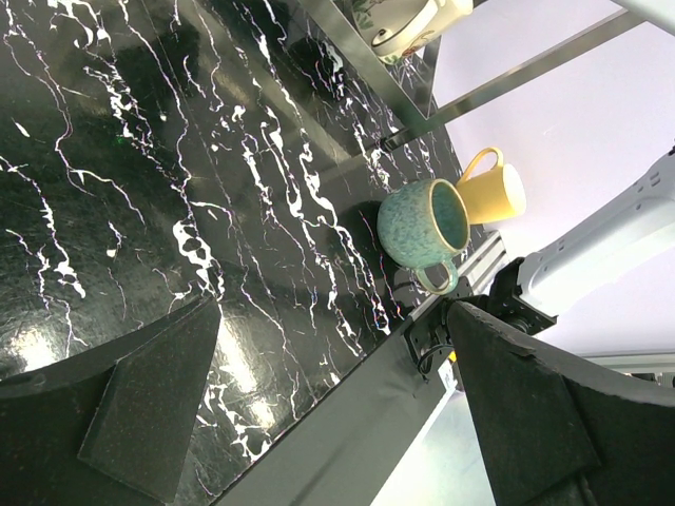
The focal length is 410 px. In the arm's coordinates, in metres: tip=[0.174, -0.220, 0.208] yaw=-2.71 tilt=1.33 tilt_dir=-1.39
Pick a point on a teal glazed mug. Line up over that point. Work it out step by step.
Teal glazed mug: at (422, 224)
Spot straight below the gripper: (128, 354)
Gap right in the image ≈ 0.263 m
Gap up in the image ≈ 0.165 m
Image right, in the arm's axes = (cos(yaw), sin(yaw)) = (cos(-2.71), sin(-2.71)) = (-0.908, -0.418)
Image up, in the arm's axes = (-sin(yaw), cos(yaw)) = (0.418, -0.908)
Move = gap right × image right + gap up × image up = 0.263 × (-0.908, -0.418) + 0.165 × (0.418, -0.908) = (-0.170, -0.260) m
New position = tip + move = (0.174, -0.220) + (-0.170, -0.260) = (0.004, -0.480) m
Length of the move = √((-0.170)² + (-0.260)²) = 0.311 m
Lined up before moving (within 0.02 m)? 0.311 ≥ 0.02, so no
